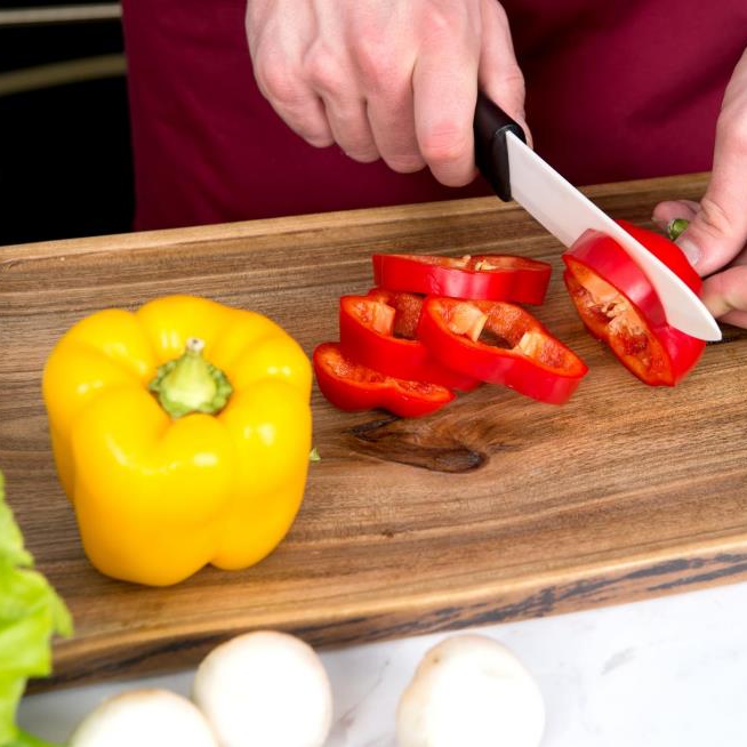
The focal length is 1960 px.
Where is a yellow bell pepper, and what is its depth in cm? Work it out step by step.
Location: (179, 435)
Endpoints: (168, 296), (189, 575)
Apparent size = √((189 − 168)² + (575 − 296)²) = 280 px
True size ≈ 9.0 cm
Distance = focal length × true size / apparent size = 1960 × 9.0 / 280 = 63.0 cm
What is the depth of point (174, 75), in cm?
86.1
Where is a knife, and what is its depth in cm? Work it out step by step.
Location: (572, 213)
Endpoints: (472, 123), (721, 338)
Apparent size = √((721 − 472)² + (338 − 123)²) = 329 px
True size ≈ 12.0 cm
Distance = focal length × true size / apparent size = 1960 × 12.0 / 329 = 71.5 cm
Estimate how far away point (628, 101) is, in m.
0.852
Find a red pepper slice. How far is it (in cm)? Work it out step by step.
Location: (465, 275)
Endpoints: (376, 271), (549, 280)
Apparent size = √((549 − 376)² + (280 − 271)²) = 173 px
True size ≈ 6.5 cm
Distance = focal length × true size / apparent size = 1960 × 6.5 / 173 = 73.6 cm
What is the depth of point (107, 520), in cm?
61.9
